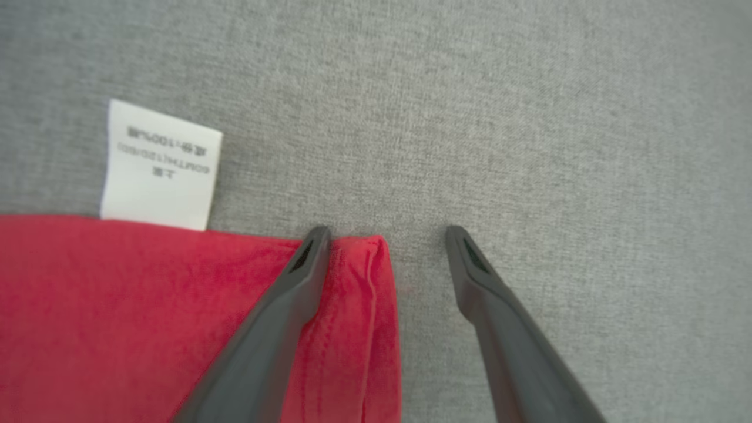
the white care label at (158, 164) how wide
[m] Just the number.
0.029
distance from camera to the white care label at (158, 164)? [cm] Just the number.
7.9
